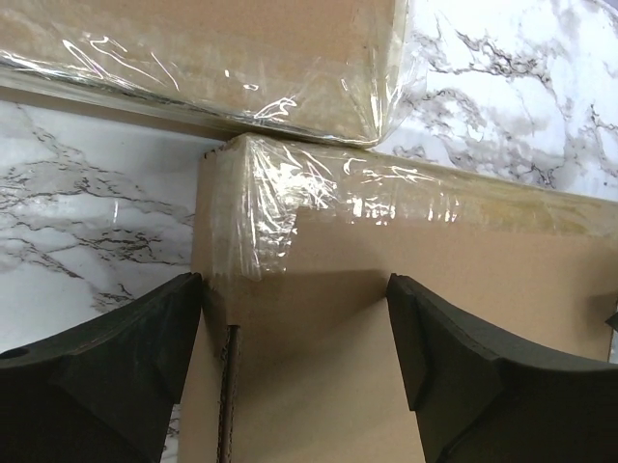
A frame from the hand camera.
Which way does the brown cardboard packet located at (321, 397) have to go in the picture to reach the box located at (299, 250)? Up or down?
a. down
b. up
b. up
Is the claw currently positioned left of the brown cardboard packet located at (321, 397)?
a. Yes
b. No
a. Yes
